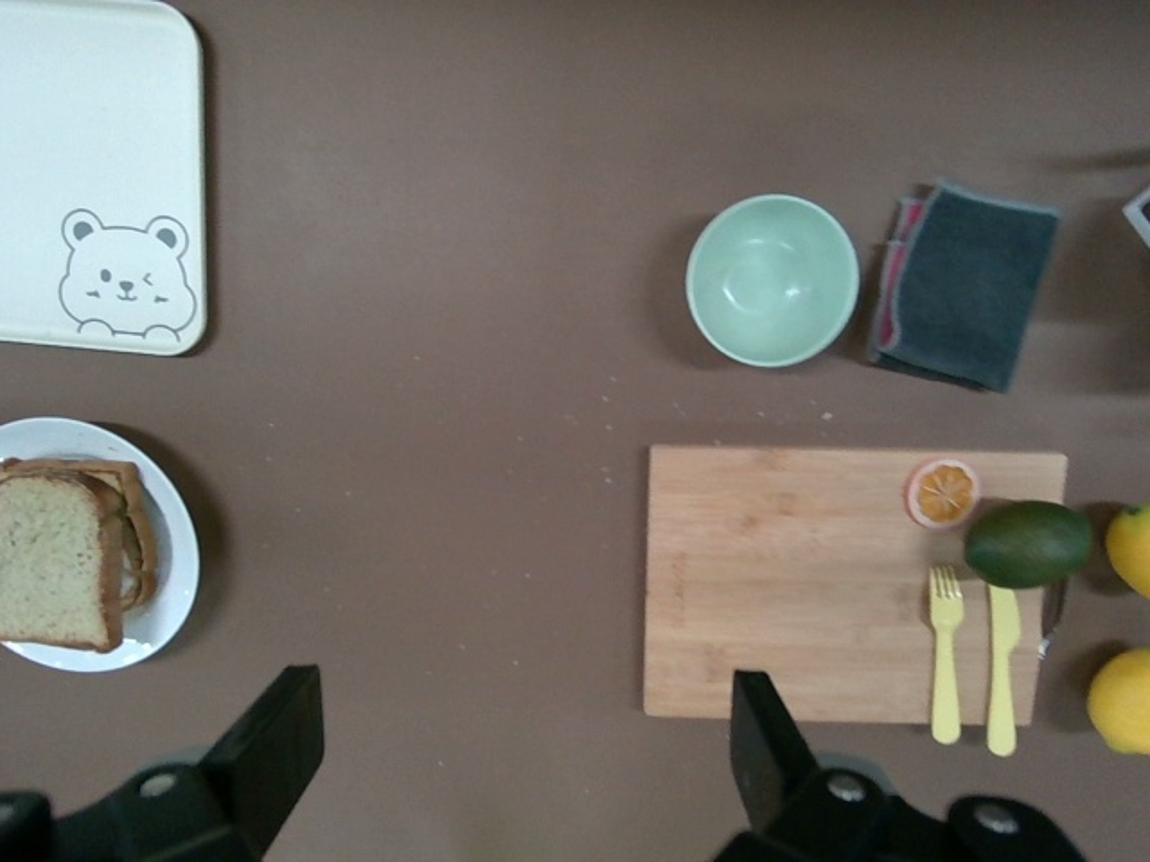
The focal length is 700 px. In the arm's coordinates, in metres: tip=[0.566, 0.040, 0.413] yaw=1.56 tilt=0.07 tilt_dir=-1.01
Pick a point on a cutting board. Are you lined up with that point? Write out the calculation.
Cutting board: at (787, 557)
Spot straight below the gripper: (591, 429)
Offset right in the image ≈ 0.160 m
Offset up in the image ≈ -0.105 m
Image right, in the arm's axes = (cos(yaw), sin(yaw)) = (cos(1.56), sin(1.56)) = (0.011, 1.000)
Image up, in the arm's axes = (-sin(yaw), cos(yaw)) = (-1.000, 0.011)
Move = offset right × image right + offset up × image up = 0.160 × (0.011, 1.000) + (-0.105) × (-1.000, 0.011) = (0.107, 0.159) m
Target = tip + move = (0.566, 0.040) + (0.107, 0.159) = (0.673, 0.199) m
Distance to move = √(0.107² + 0.159²) = 0.192 m
Lined up (within 0.02 m)? 0.192 ≥ 0.02, so no
